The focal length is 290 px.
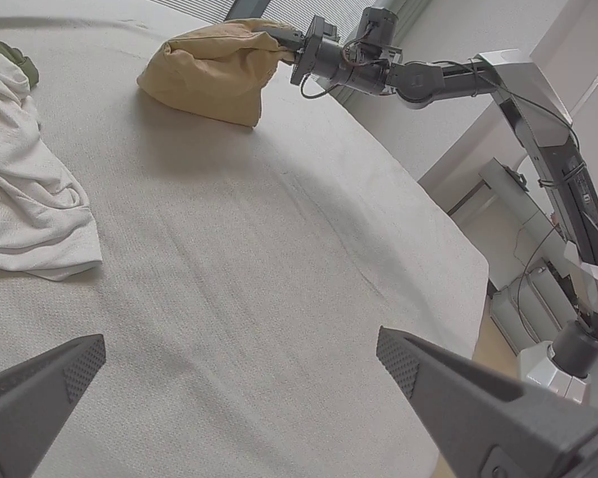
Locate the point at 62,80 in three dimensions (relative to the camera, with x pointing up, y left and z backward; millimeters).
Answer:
(199, 298, -255)

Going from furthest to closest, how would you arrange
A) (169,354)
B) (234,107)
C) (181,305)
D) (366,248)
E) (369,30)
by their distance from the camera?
(366,248) → (234,107) → (369,30) → (181,305) → (169,354)

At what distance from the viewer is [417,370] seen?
8.0 centimetres

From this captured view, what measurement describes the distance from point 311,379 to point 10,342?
9.51 inches

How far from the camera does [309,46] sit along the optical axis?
1.147 ft

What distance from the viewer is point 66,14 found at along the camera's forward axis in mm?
332

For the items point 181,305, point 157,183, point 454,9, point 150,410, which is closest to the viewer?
point 150,410

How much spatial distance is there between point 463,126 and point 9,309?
213.6 cm

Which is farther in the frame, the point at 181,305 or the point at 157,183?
the point at 157,183

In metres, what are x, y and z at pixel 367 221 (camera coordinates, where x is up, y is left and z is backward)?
(0.032, -0.131, -0.559)

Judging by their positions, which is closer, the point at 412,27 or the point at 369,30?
the point at 369,30

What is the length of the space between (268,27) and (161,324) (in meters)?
0.399

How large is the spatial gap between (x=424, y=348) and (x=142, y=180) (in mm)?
285

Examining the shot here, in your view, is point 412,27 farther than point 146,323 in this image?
Yes

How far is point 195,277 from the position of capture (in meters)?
0.250

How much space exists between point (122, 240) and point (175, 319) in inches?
3.22

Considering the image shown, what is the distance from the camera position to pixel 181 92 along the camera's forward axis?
1.146ft

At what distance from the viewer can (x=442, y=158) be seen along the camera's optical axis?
1.847m

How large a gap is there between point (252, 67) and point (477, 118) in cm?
182.8

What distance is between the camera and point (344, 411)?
0.264 m

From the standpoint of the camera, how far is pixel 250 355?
24.1 cm

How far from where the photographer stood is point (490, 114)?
1742 millimetres

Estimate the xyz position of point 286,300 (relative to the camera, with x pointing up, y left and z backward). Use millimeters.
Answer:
(-65, 12, -309)
